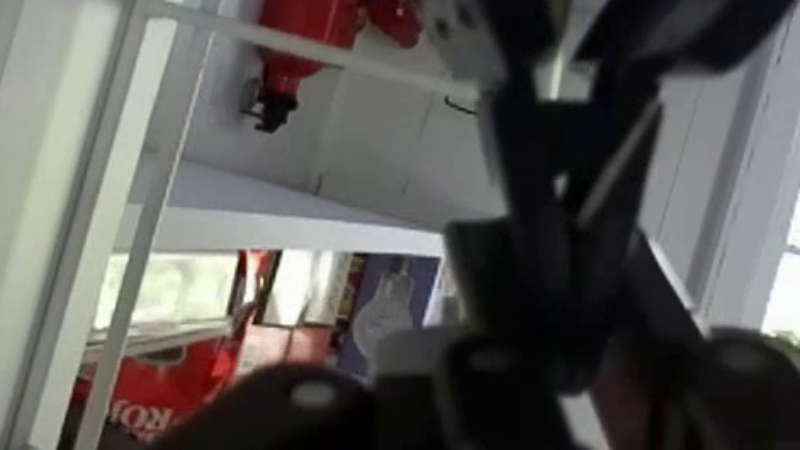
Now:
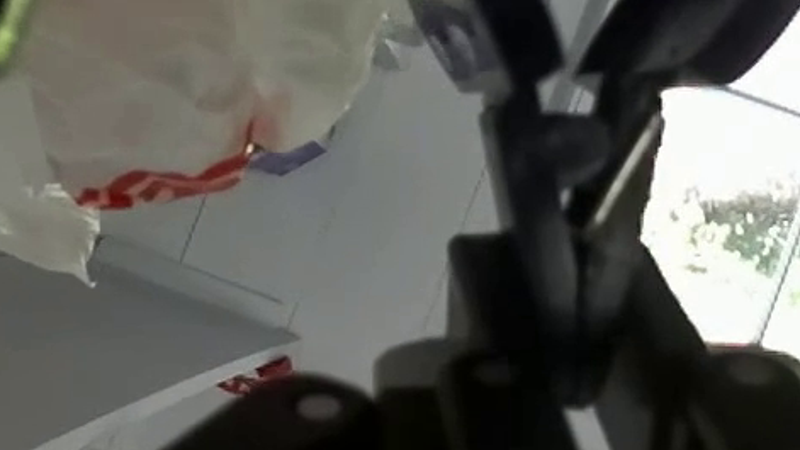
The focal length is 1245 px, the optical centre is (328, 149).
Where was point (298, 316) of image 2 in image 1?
out of view
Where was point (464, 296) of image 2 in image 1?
on the gripper
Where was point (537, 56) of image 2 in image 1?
moved
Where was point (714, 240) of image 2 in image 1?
out of view
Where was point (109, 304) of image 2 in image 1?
out of view
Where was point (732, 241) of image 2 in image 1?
out of view
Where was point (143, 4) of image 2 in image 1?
out of view
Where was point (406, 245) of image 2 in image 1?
out of view
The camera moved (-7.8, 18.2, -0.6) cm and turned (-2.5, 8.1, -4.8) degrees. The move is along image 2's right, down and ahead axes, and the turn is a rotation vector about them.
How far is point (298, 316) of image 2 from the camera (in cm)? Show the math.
Match in image 1: out of view, so can't triangulate
Estimated depth ~ 144.5 cm
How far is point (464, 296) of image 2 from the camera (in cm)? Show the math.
Match in image 1: it moves with the camera, so can't triangulate
Estimated depth ~ 15.0 cm
